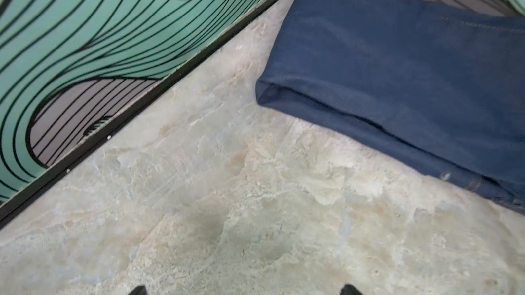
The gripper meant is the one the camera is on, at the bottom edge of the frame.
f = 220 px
Question: How far does the camera sit from the stacked fold layers at [446, 156]?
Answer: 21.6 cm from the camera.

Question: need to line the fingers up with the stacked fold layers at [446, 156], which way, left or right?
Answer: That's right.

